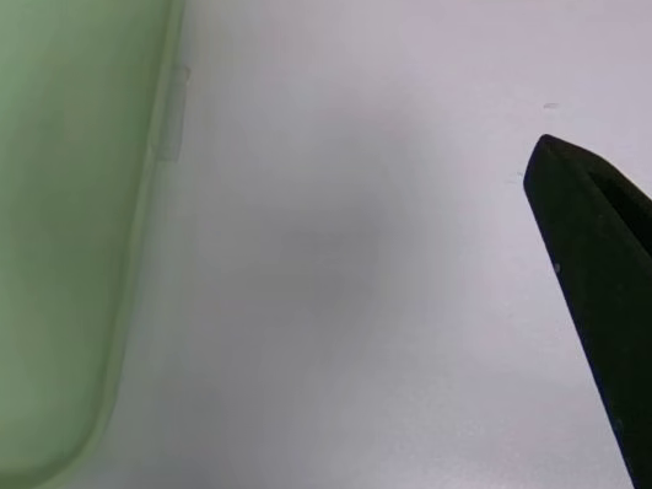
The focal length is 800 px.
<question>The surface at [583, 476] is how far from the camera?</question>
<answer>It's about 23.2 cm away.</answer>
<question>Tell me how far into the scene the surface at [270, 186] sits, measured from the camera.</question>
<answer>Maybe 24.3 cm.</answer>
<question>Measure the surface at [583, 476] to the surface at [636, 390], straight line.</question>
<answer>Around 14.4 cm.</answer>
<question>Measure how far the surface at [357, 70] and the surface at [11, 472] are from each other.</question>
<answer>approx 16.1 cm</answer>
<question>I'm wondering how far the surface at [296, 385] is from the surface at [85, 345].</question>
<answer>It comes to 6.4 cm.</answer>
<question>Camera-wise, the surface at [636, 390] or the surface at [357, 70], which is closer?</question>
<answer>That would be the surface at [636, 390].</answer>
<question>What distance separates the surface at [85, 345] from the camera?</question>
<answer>Estimated at 23.5 cm.</answer>
